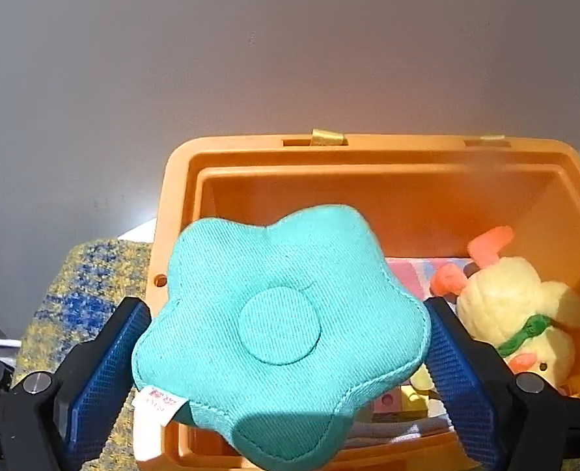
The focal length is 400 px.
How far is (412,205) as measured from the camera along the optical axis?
0.262 m

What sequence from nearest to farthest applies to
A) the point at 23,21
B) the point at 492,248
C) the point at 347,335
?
the point at 347,335 < the point at 23,21 < the point at 492,248

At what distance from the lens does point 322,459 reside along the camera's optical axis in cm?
8.7

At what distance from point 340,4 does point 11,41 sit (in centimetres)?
23.0

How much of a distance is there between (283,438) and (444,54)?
0.277m

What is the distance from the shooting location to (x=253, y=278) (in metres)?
0.102

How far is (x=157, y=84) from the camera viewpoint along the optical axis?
0.260 metres

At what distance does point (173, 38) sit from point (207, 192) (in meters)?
0.109

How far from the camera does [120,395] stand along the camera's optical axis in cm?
8.6

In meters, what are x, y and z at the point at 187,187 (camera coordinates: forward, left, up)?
(0.208, 0.055, 0.025)

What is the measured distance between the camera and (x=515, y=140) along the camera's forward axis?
9.57 inches

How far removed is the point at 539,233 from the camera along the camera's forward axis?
0.866 ft

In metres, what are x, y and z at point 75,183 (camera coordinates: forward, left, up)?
(0.321, 0.193, 0.043)

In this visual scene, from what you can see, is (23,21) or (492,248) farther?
(492,248)

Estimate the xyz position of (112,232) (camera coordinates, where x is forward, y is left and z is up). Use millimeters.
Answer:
(376, 177, 0)

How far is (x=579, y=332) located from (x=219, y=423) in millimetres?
246

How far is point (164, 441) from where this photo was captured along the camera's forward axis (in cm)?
13.5

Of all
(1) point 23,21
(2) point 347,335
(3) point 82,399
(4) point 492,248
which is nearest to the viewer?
(3) point 82,399

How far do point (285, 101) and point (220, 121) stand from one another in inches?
2.08

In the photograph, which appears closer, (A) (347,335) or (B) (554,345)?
(A) (347,335)

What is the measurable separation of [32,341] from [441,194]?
1.125 ft

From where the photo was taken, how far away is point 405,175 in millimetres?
241

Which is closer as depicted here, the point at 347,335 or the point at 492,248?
the point at 347,335
